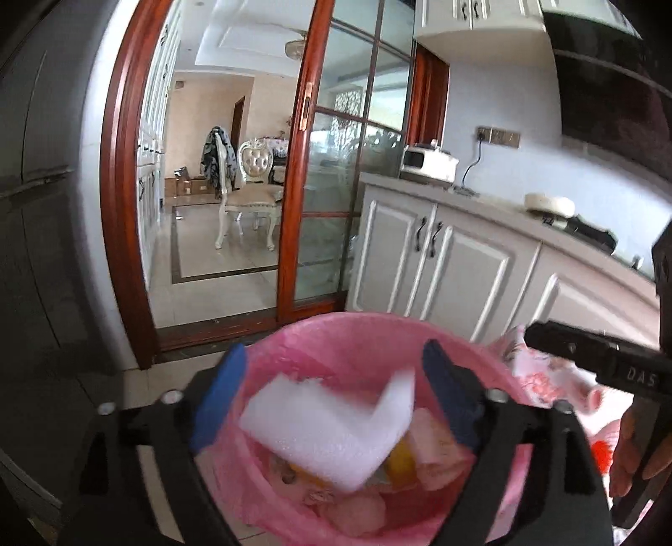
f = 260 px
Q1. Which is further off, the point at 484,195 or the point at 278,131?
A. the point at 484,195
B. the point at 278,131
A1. B

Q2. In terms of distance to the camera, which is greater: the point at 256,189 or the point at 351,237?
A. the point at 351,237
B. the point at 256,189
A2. B

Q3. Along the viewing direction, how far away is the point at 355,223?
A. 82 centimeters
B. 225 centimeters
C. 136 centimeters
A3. C

